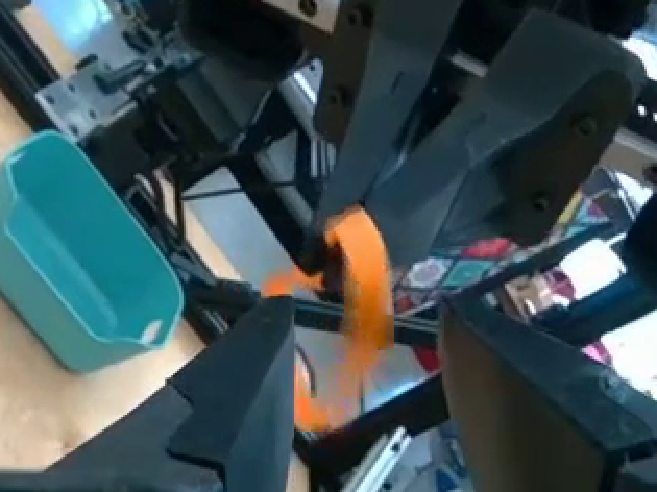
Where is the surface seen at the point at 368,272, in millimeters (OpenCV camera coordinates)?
(6, 4, 107)

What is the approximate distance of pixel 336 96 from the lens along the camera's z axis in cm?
17.8

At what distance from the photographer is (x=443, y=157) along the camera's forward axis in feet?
0.451

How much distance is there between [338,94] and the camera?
0.177m

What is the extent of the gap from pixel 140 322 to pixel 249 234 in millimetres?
508

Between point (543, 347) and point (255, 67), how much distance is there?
0.501 feet

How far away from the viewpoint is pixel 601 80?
14.6 centimetres

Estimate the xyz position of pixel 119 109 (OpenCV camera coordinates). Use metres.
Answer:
(-0.195, -0.128, 0.618)

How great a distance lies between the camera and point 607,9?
0.173 meters

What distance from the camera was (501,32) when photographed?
17.1 centimetres

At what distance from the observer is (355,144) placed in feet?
0.449

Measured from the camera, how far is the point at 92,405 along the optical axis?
43.9 centimetres

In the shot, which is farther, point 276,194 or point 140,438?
point 276,194

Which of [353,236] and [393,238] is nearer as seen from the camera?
[353,236]

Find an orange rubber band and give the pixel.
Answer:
[353, 301]

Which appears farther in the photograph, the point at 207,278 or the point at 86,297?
the point at 207,278

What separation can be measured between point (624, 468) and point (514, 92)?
0.104m
